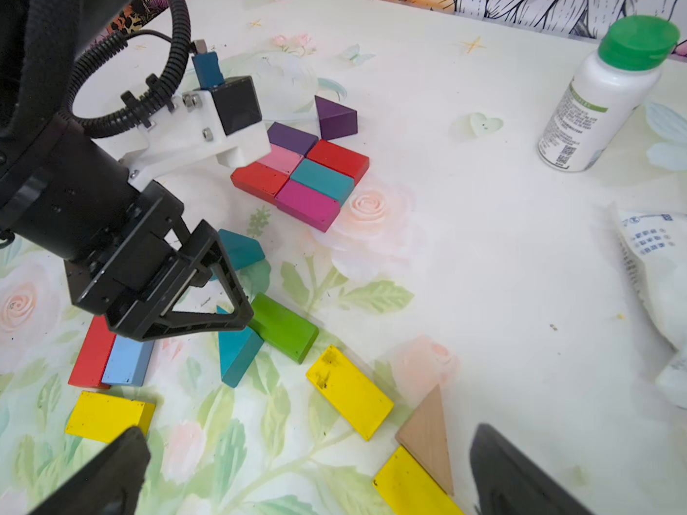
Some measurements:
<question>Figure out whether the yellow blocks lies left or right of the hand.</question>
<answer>For the yellow blocks, it's right.</answer>
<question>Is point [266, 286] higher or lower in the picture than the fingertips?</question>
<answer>Point [266, 286] is higher in the picture.</answer>
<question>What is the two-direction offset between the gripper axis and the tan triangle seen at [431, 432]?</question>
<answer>The gripper should go 7.5cm to the right and 9.5cm down.</answer>
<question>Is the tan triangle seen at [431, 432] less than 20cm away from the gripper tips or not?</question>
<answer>Yes.</answer>
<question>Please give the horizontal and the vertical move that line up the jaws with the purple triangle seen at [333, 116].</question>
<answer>Slide 2.6cm to the right and 5.3cm up.</answer>
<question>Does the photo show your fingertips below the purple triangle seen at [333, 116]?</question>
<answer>Yes.</answer>
